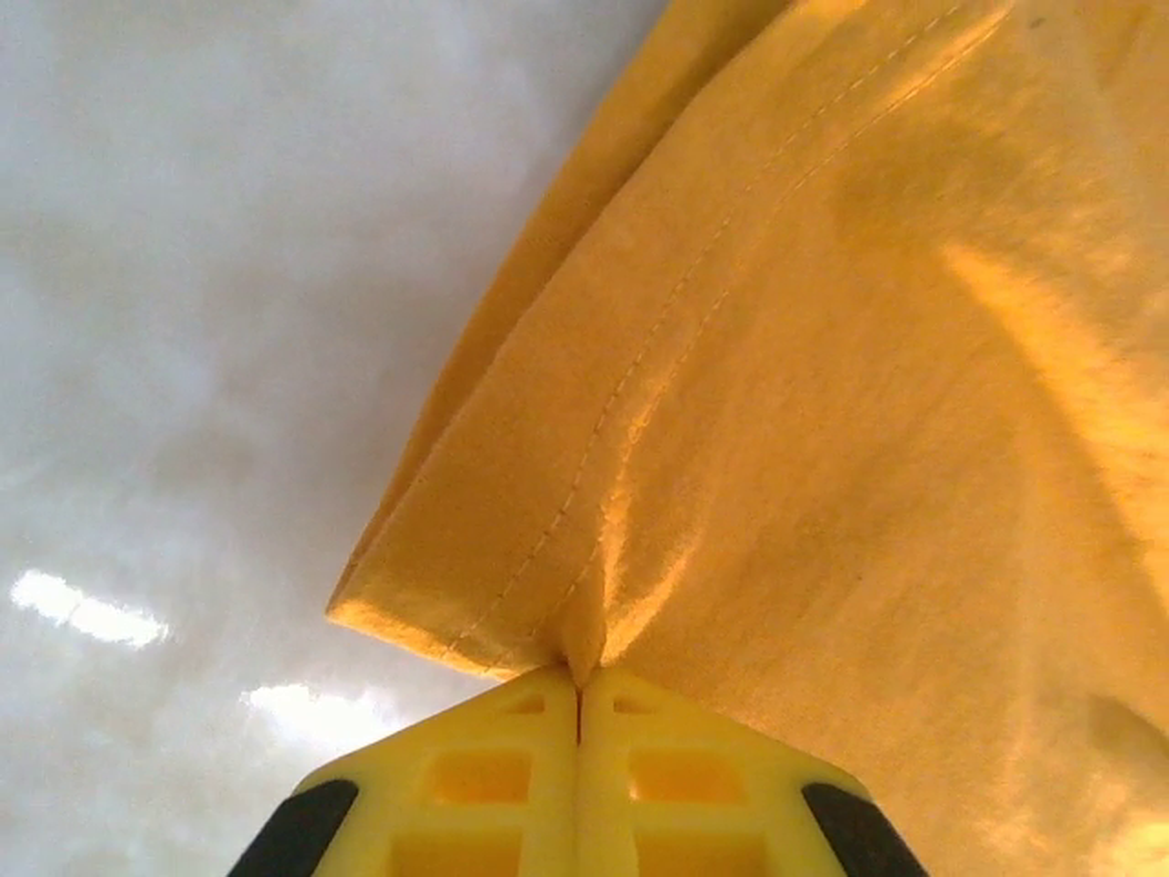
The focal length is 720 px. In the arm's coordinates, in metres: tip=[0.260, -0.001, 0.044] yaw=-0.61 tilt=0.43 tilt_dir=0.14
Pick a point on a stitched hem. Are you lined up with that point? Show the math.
Stitched hem: pixel (603, 457)
Going straight down, the gripper lands at: (542, 650)
Offset right in the image: about 0.010 m
Offset up in the image: about 0.029 m
Image right, in the arm's axes = (cos(yaw), sin(yaw)) = (cos(-0.61), sin(-0.61)) = (0.820, -0.573)
Image up, in the arm's axes = (-sin(yaw), cos(yaw)) = (0.573, 0.820)
Move = offset right * image right + offset up * image up = 0.010 * (0.820, -0.573) + 0.029 * (0.573, 0.820) = (0.025, 0.018) m
Goal = tip + move = (0.260, -0.001) + (0.025, 0.018) = (0.285, 0.017) m
Length of the move = sqrt(0.025^2 + 0.018^2) = 0.031 m
Lined up (within 0.02 m)? 0.031 >= 0.02, so no
